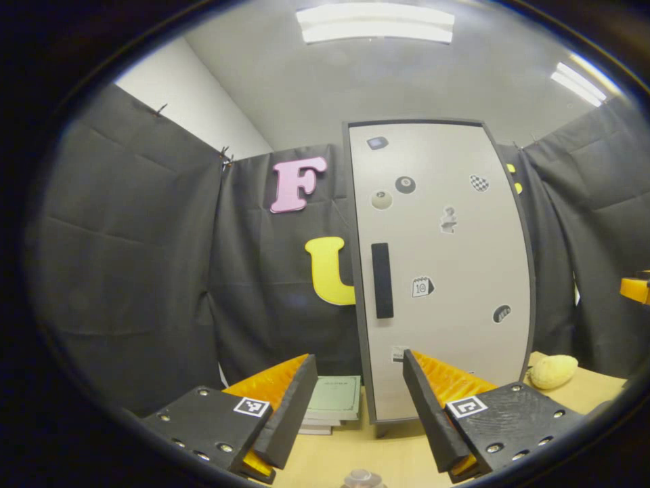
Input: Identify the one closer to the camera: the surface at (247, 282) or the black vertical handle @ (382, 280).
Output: The black vertical handle @ (382, 280).
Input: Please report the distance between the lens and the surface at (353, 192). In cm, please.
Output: 47.2 cm.
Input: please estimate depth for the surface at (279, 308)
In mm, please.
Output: 961 mm.
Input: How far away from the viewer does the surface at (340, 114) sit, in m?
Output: 2.145 m.
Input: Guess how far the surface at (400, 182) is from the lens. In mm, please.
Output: 452 mm.
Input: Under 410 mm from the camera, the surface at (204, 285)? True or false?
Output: False.
